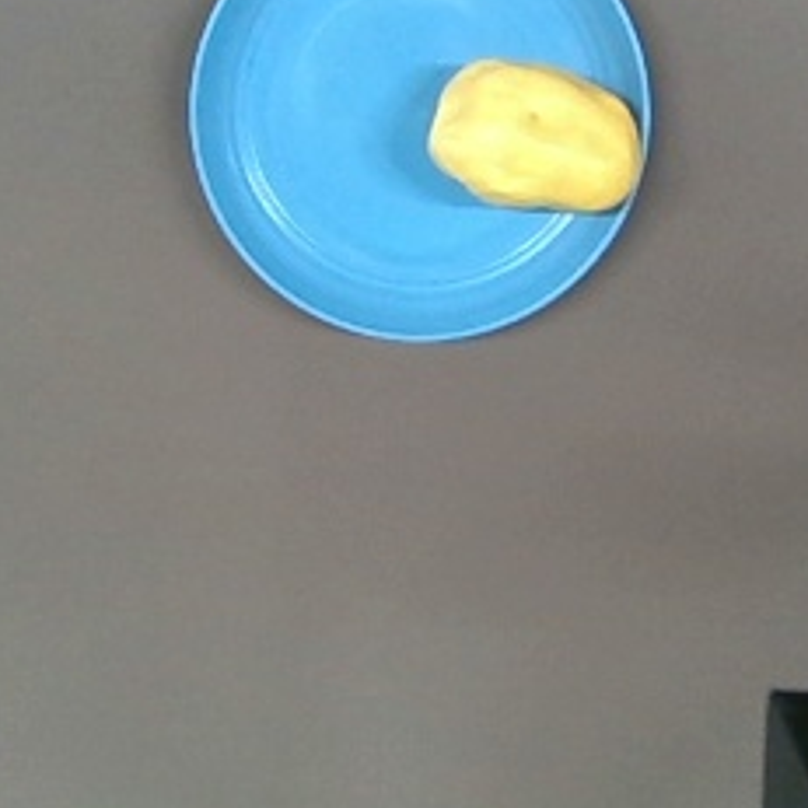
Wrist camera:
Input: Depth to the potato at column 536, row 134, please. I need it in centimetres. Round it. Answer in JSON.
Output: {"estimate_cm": 55}
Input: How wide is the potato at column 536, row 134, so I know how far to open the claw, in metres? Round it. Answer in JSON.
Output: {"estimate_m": 0.06}
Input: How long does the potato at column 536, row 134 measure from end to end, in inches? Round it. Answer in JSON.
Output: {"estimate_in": 3}
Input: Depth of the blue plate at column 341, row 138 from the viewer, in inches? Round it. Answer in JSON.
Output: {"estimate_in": 24}
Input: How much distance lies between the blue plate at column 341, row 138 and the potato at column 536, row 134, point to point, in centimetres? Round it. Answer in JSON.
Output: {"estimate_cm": 10}
